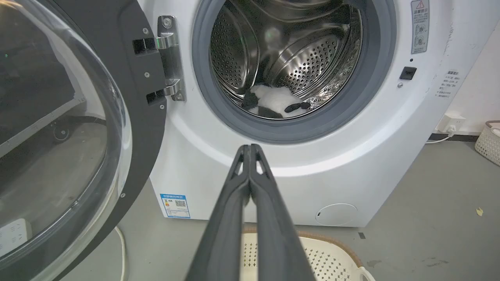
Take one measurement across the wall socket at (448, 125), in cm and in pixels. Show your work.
True size ≈ 10.7 cm
Opposite edges: (444, 133), (456, 114)
Size in the image = √((456 - 444)² + (133 - 114)²) = 22 px
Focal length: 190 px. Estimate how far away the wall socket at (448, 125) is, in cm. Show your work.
Distance = focal length × true size / size in the image = 190 × 10.7 / 22 = 92.4 cm
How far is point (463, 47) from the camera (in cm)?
29.9
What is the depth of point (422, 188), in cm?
76.0
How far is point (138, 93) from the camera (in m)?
0.284
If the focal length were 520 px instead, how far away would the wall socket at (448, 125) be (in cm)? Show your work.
Distance = focal length × true size / size in the image = 520 × 10.7 / 22 = 252.9 cm
